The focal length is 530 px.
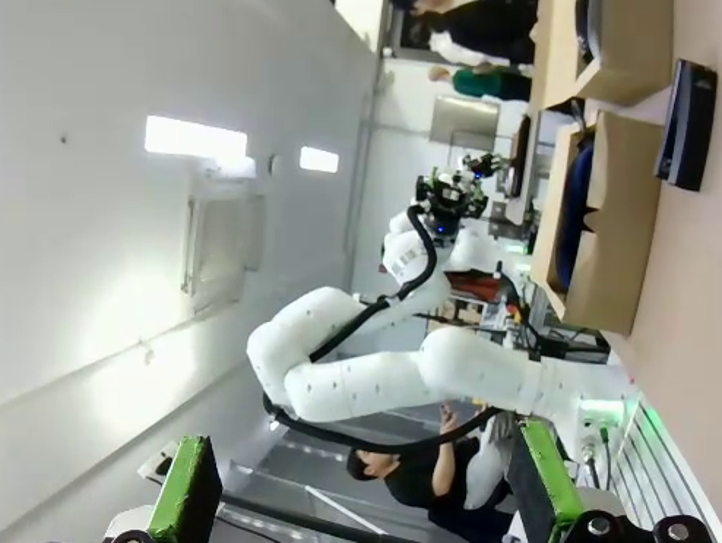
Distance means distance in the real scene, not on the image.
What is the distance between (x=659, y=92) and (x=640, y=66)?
0.176 ft

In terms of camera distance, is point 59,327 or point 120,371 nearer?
point 59,327

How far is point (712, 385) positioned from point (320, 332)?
0.83m

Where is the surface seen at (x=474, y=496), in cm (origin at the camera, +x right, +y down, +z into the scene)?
(64.3, 123.8, 273.5)

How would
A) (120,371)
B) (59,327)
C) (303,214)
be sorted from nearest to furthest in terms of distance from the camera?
(59,327)
(120,371)
(303,214)

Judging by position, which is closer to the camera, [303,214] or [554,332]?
[554,332]

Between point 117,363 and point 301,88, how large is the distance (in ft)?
8.56

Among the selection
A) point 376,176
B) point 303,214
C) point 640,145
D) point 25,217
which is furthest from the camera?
point 376,176

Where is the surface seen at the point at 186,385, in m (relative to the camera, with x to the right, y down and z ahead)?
(-1.077, 0.699, 3.119)

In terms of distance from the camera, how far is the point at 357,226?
5769 millimetres

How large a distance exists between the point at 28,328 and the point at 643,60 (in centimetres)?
217.8

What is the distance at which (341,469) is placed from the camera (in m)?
4.60

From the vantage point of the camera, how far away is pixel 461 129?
17.674 feet

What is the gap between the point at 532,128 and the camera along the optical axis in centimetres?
238.7

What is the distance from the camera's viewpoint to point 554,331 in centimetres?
260.1

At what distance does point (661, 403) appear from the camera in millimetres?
421

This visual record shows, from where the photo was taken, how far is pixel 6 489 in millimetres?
1753

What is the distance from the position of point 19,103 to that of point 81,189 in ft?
1.66

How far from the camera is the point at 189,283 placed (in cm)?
301.0

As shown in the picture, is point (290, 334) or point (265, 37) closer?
point (290, 334)

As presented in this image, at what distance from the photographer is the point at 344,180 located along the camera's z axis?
17.664 feet

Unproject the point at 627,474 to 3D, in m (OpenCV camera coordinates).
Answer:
(0.444, 0.325, 0.758)

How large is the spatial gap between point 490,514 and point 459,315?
4.181 ft
